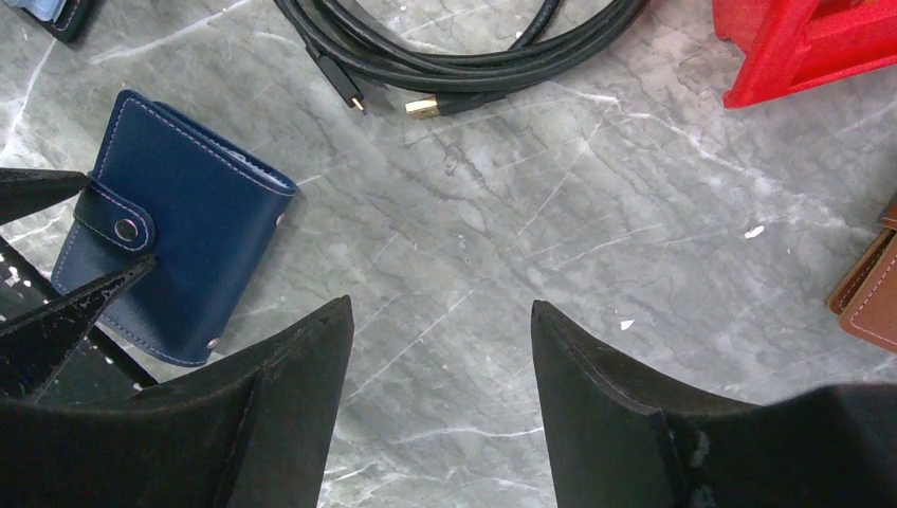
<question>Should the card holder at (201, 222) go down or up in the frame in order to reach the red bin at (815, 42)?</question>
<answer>up</answer>
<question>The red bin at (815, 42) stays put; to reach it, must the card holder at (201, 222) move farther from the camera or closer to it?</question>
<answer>closer</answer>
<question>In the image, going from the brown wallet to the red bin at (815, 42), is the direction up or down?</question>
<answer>up</answer>
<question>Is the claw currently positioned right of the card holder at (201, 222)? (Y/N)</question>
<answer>Y</answer>
